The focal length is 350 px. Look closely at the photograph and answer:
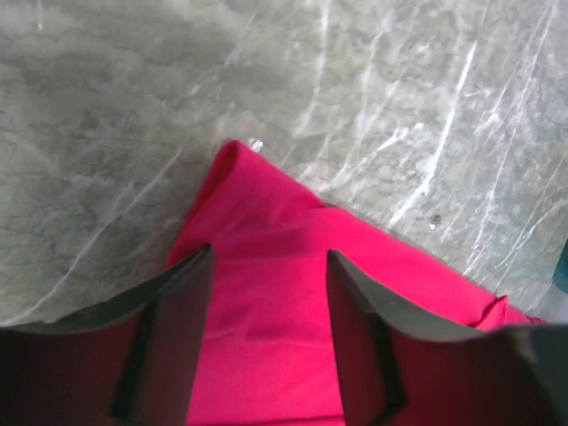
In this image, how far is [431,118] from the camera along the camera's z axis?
0.22 m

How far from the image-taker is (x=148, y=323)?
0.08m

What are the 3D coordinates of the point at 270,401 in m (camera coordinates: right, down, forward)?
(-0.008, 0.118, 0.218)

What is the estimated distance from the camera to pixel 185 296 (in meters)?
0.11

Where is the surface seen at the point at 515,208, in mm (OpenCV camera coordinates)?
(243, -7, 359)

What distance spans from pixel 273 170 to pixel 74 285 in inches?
3.59

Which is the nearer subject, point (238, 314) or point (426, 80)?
point (238, 314)

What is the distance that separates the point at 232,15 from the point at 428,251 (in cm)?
22.8

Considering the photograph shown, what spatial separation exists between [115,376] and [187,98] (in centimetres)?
9.9

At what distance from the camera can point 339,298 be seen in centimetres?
11.5

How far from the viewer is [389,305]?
8.6cm

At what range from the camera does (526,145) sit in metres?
0.32

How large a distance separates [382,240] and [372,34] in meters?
0.12

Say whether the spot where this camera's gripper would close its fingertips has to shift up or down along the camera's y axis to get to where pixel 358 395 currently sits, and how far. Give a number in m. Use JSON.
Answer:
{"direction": "down", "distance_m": 0.028}

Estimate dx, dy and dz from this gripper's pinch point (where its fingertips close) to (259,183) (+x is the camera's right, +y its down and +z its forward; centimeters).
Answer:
(-0.4, -3.2, 0.4)

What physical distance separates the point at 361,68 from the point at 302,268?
0.11 meters

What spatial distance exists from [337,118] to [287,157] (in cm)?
3.5

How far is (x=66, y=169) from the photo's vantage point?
115mm

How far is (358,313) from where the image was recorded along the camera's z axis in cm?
8.7

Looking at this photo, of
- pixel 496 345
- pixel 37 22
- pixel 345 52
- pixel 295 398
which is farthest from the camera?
pixel 295 398

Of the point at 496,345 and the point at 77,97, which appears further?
the point at 77,97

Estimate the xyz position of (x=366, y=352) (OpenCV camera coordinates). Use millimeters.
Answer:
(19, 31, 78)

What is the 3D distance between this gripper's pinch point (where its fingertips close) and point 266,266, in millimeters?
29

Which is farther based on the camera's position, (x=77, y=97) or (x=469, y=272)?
(x=469, y=272)

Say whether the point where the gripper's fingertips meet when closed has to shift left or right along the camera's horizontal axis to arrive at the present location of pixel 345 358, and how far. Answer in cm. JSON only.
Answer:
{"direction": "right", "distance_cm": 2.5}

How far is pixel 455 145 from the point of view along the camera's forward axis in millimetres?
251

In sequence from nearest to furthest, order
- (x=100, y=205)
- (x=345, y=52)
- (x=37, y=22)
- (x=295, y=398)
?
(x=37, y=22)
(x=100, y=205)
(x=345, y=52)
(x=295, y=398)
